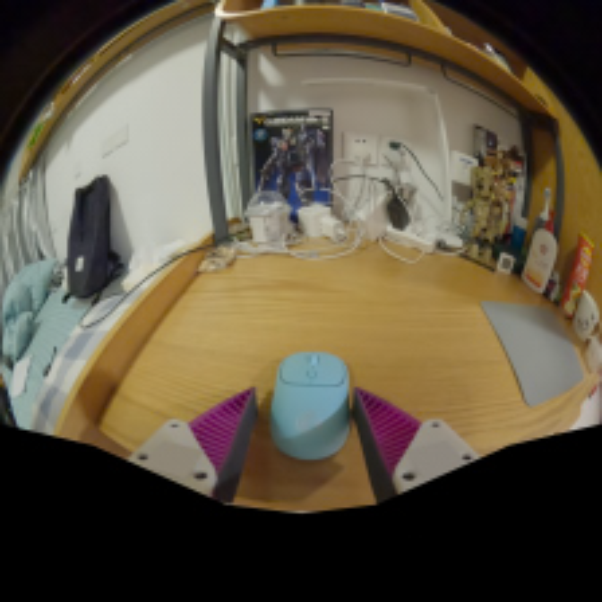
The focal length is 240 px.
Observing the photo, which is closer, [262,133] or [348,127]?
[262,133]

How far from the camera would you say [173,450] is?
74 mm

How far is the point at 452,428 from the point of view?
156 millimetres

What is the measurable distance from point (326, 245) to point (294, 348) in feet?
0.913

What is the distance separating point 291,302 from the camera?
0.321 meters

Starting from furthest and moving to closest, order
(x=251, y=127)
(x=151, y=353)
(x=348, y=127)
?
(x=348, y=127) > (x=251, y=127) > (x=151, y=353)

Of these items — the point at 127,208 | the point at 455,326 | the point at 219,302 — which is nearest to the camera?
the point at 455,326

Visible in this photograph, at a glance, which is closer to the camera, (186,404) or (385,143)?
(186,404)

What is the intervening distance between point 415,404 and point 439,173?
0.601 meters

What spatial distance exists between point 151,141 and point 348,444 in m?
0.896

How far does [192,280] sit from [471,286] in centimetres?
50.6

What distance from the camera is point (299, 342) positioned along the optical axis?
261mm

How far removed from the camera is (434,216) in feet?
1.855

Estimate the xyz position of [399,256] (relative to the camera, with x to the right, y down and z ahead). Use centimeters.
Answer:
(19.1, -8.6, 42.9)

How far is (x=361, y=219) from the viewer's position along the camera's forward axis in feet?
1.462

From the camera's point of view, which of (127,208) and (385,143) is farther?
(127,208)

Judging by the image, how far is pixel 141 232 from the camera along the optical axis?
711mm

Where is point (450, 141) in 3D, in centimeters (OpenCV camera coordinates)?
(40.6, -43.5, 42.2)

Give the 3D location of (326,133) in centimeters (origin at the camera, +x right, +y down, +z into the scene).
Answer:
(5.6, -37.2, 42.4)

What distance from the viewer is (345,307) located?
1.014ft

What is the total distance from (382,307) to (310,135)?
0.408 metres

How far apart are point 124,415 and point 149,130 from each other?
809 mm

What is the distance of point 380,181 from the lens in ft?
1.717
